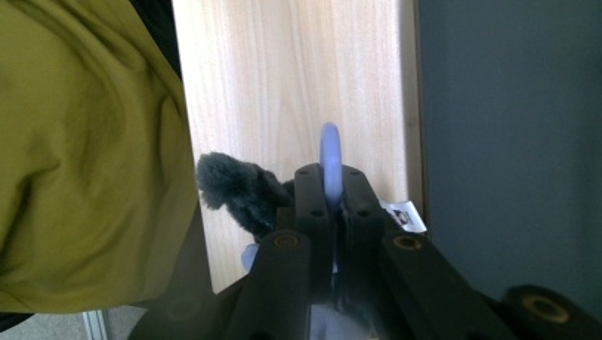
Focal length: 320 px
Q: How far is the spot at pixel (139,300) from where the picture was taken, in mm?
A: 349 mm, roughly.
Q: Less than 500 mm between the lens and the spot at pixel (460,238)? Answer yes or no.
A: Yes.
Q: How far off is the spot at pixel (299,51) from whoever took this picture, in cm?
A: Estimated at 20.7 cm.
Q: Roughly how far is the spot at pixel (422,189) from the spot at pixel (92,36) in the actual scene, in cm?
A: My estimate is 29.1 cm.
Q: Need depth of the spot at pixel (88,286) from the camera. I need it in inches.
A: It's roughly 13.1 in from the lens.
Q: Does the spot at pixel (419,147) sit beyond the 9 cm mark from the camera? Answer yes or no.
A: Yes.
